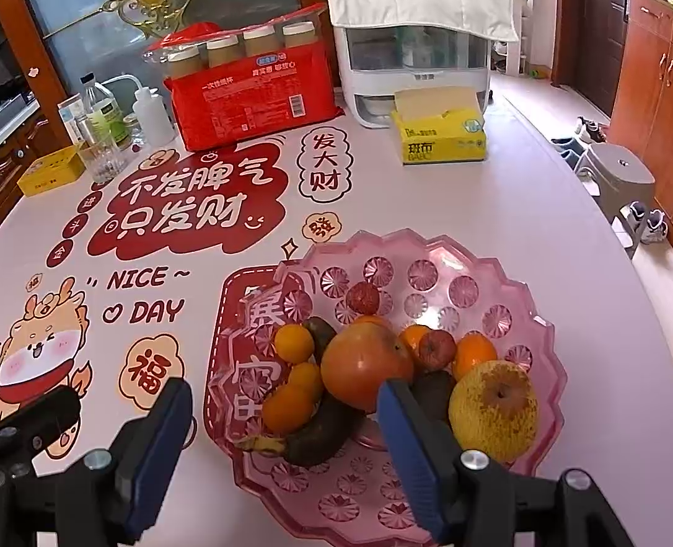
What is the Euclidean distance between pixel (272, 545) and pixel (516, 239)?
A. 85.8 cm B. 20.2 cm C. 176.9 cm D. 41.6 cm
D. 41.6 cm
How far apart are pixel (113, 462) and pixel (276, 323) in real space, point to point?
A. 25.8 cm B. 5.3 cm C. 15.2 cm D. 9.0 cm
A. 25.8 cm
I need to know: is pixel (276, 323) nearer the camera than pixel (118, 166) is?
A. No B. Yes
B. Yes
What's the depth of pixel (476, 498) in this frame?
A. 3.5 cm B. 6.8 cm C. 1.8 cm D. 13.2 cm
B. 6.8 cm
